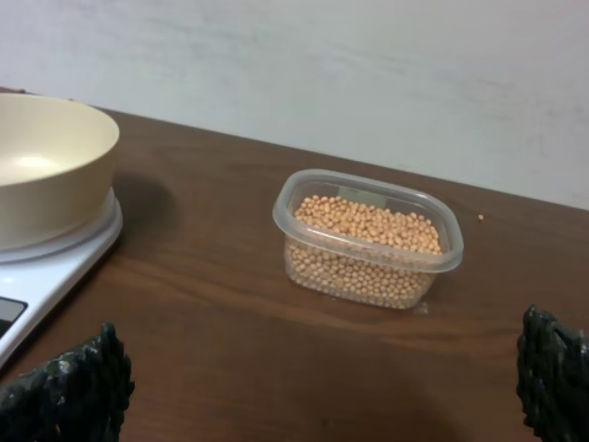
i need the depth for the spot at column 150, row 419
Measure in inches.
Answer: 9.5
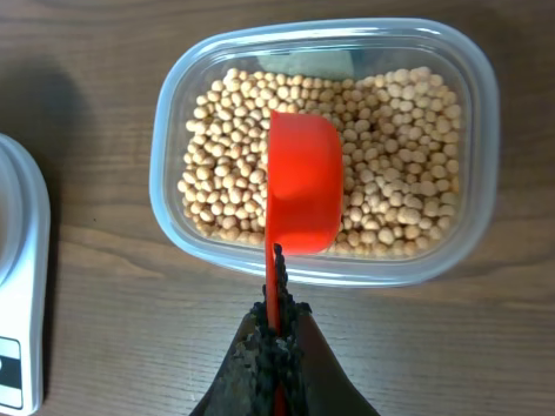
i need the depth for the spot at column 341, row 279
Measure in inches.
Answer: 6.7
